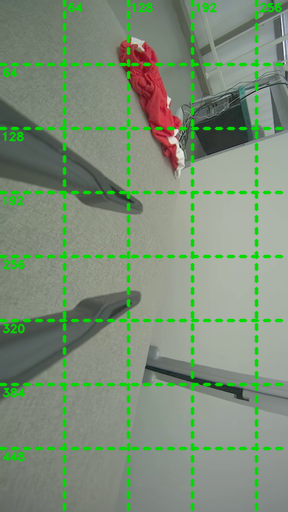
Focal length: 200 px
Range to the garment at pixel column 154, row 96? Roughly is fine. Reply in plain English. The picture puts the garment at pixel column 154, row 96 at a depth of 15 inches.
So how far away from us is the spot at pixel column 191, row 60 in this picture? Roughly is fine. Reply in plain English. The distance from the camera to the spot at pixel column 191, row 60 is 93 inches.
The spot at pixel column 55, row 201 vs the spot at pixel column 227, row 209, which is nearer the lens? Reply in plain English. Between the spot at pixel column 55, row 201 and the spot at pixel column 227, row 209, the one more in the foreground is the spot at pixel column 55, row 201.
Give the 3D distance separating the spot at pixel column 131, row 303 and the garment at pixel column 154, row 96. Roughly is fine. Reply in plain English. Straight-line distance, the spot at pixel column 131, row 303 to the garment at pixel column 154, row 96: 17 inches.
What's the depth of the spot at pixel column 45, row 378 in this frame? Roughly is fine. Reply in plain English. The spot at pixel column 45, row 378 sits 7 inches from the camera.
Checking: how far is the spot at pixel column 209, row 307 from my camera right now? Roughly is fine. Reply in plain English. The depth of the spot at pixel column 209, row 307 is 24 inches.
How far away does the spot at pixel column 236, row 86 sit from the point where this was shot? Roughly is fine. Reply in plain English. Along the camera's viewing axis, the spot at pixel column 236, row 86 is 68 inches out.
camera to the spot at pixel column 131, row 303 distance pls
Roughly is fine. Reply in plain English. The distance between the camera and the spot at pixel column 131, row 303 comes out to 4 inches.
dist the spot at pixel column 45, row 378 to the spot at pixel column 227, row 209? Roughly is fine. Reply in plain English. Measured point to point, the spot at pixel column 45, row 378 and the spot at pixel column 227, row 209 are 31 inches apart.
